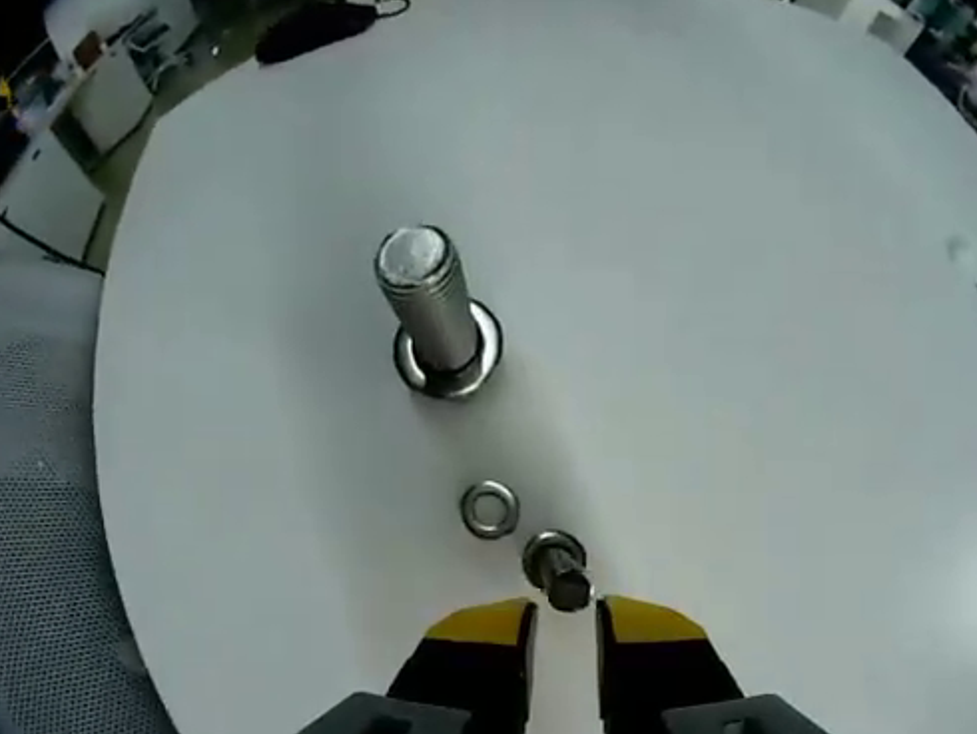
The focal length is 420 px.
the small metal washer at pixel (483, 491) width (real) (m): 0.020
